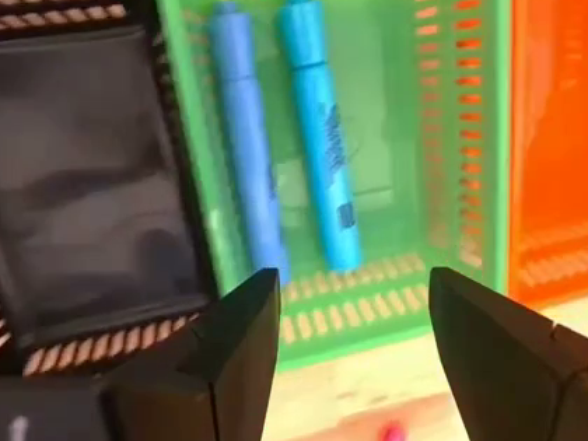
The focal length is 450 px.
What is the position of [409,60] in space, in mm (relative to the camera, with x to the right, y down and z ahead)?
(53, -73, 203)

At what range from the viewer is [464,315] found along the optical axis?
8.5cm

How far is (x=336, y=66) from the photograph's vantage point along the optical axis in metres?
0.20

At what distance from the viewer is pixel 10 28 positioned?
6.41 inches

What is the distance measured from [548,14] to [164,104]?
184mm

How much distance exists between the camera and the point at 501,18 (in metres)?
0.15

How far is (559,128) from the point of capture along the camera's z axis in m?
0.23

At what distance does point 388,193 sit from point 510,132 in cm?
7.1

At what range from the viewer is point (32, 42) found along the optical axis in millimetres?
174

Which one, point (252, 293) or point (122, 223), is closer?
point (252, 293)

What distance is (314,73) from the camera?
0.18 meters

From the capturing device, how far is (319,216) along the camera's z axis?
20.8 centimetres

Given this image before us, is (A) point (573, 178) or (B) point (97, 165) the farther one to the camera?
(A) point (573, 178)

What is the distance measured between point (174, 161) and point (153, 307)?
0.07m

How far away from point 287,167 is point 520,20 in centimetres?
11.0

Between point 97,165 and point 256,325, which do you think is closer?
point 256,325

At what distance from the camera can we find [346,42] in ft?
0.64

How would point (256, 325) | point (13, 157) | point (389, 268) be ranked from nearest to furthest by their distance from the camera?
point (256, 325) < point (13, 157) < point (389, 268)

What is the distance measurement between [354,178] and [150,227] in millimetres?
97

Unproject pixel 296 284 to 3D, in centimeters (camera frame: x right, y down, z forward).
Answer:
(0.1, 3.1, 21.8)

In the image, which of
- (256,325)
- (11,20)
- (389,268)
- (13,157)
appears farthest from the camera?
(389,268)

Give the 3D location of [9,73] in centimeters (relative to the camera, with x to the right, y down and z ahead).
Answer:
(-10.8, -5.6, 17.6)

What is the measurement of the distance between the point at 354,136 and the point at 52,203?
0.14 metres
